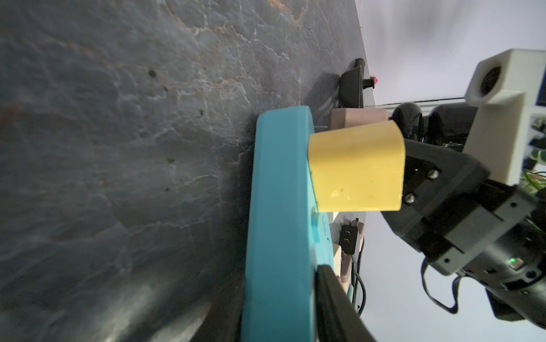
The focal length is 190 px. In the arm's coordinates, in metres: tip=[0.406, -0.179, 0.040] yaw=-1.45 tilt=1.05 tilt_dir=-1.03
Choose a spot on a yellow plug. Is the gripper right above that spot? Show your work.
Yellow plug: at (354, 169)
Going straight down, the gripper lands at: (232, 259)
Gap right in the picture: about 0.013 m
Gap up in the picture: about 0.051 m
Picture right, in the arm's axes = (cos(yaw), sin(yaw)) = (cos(-1.45), sin(-1.45)) = (0.121, -0.993)
Picture up, in the arm's axes = (-sin(yaw), cos(yaw)) = (0.993, 0.121)
Move = gap right * picture right + gap up * picture up = 0.013 * (0.121, -0.993) + 0.051 * (0.993, 0.121) = (0.052, -0.007) m
Goal = tip + move = (0.406, -0.179) + (0.052, -0.007) = (0.458, -0.186) m
Length of the move = sqrt(0.052^2 + (-0.007)^2) = 0.052 m
Lined up (within 0.02 m)? 0.052 >= 0.02, so no
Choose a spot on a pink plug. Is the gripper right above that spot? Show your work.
Pink plug: at (357, 118)
Going straight down, the gripper lands at: (232, 259)
Gap right in the picture: about 0.064 m
Gap up in the picture: about 0.077 m
Picture right, in the arm's axes = (cos(yaw), sin(yaw)) = (cos(-1.45), sin(-1.45)) = (0.121, -0.993)
Picture up, in the arm's axes = (-sin(yaw), cos(yaw)) = (0.993, 0.121)
Move = gap right * picture right + gap up * picture up = 0.064 * (0.121, -0.993) + 0.077 * (0.993, 0.121) = (0.084, -0.054) m
Goal = tip + move = (0.406, -0.179) + (0.084, -0.054) = (0.490, -0.233) m
Length of the move = sqrt(0.084^2 + (-0.054)^2) = 0.100 m
Lined up (within 0.02 m)? 0.100 >= 0.02, so no
